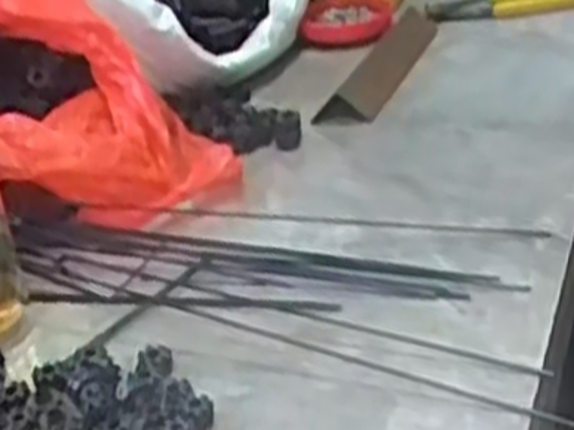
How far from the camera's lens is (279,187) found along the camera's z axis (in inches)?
32.30

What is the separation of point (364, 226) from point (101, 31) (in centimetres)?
28.8

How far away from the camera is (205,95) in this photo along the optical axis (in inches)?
36.12

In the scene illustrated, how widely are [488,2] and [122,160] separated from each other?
43.9cm

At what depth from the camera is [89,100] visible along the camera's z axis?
824mm

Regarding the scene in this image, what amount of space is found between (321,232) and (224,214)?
0.063 metres

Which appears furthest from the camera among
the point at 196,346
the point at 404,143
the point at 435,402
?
the point at 404,143

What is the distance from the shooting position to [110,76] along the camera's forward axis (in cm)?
84.3

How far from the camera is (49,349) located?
0.649 meters

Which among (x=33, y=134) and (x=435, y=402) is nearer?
(x=435, y=402)

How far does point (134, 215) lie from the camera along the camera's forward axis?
2.371 feet

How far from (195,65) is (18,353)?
13.51 inches

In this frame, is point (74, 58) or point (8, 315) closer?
point (8, 315)

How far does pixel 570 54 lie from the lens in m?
0.953

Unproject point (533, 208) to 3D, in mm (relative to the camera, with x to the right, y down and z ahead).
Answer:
(155, -4, 706)

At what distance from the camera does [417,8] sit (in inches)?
41.17

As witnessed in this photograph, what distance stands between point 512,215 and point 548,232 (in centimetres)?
3.1

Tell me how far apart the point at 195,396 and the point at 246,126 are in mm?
343

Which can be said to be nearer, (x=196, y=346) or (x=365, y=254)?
(x=196, y=346)

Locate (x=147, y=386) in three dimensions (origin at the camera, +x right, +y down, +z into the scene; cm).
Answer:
(-7.2, 8.8, 56.5)

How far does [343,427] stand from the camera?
540 mm

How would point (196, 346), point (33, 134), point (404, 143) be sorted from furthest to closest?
point (404, 143) > point (33, 134) > point (196, 346)

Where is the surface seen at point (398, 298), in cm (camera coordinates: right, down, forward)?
(6.3, 4.8, 63.1)
